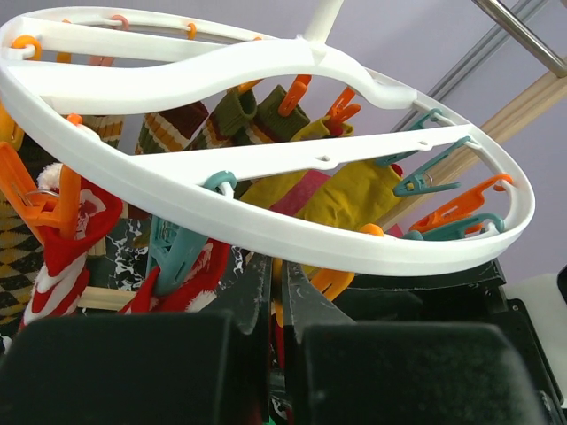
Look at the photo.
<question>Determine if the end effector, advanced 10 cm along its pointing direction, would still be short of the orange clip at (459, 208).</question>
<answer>No.</answer>
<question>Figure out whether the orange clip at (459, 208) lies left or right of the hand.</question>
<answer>Confirmed: right.</answer>
